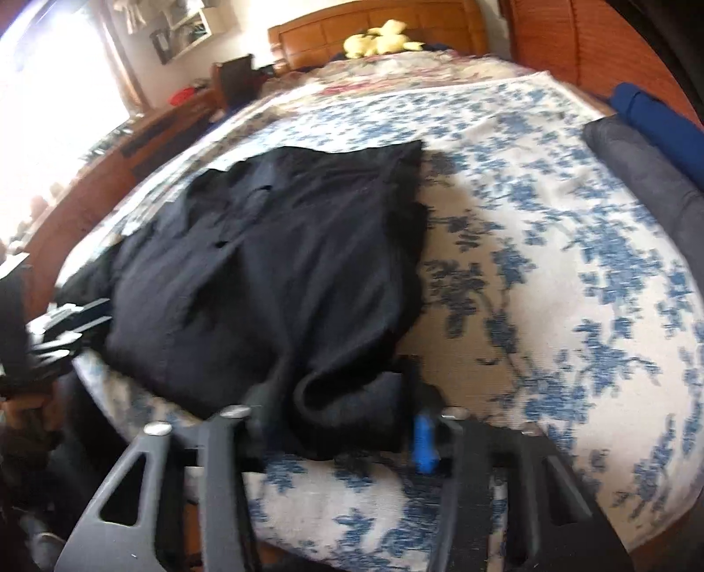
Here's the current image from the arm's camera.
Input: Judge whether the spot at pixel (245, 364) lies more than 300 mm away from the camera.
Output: No.
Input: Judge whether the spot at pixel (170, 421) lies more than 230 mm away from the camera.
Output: No.
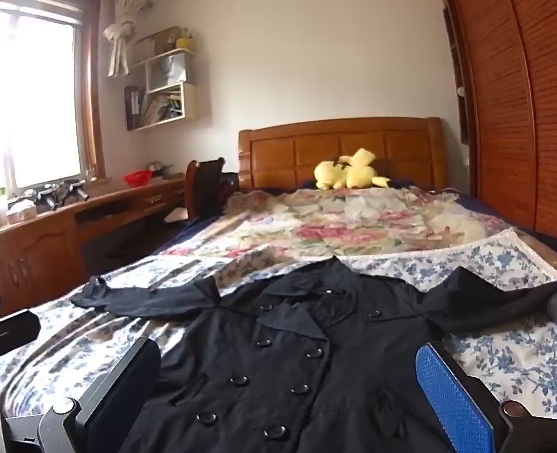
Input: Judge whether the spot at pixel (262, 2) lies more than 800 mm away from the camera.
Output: Yes.
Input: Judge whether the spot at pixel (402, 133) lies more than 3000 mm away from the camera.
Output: No.
